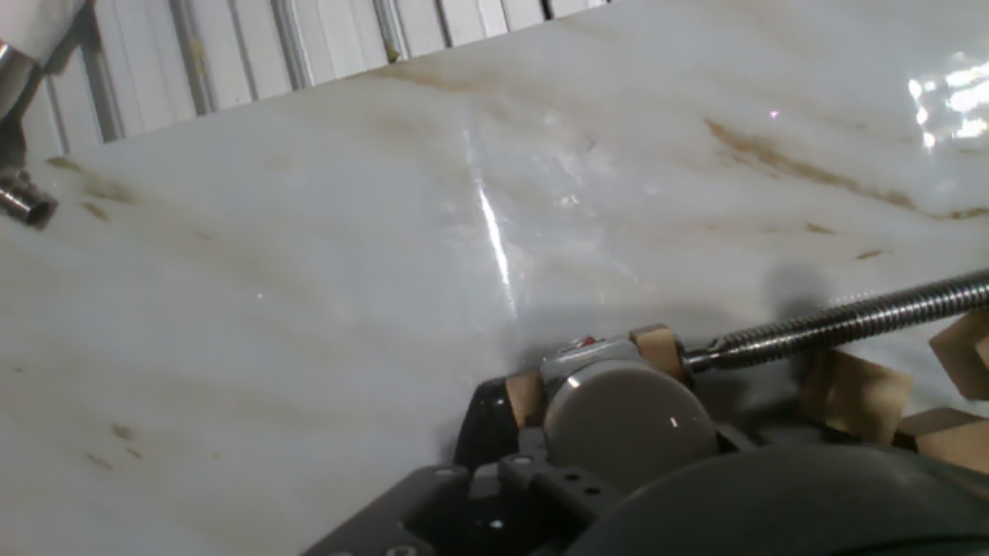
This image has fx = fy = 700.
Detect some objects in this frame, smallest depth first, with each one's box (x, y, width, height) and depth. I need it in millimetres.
- wooden block: [505, 371, 40, 57]; 276 mm
- wooden block: [800, 351, 113, 94]; 278 mm
- wooden block: [629, 324, 60, 61]; 283 mm
- metal threaded rod: [683, 269, 306, 103]; 290 mm
- wooden block: [898, 408, 85, 31]; 291 mm
- metal tube fitting: [0, 170, 57, 59]; 305 mm

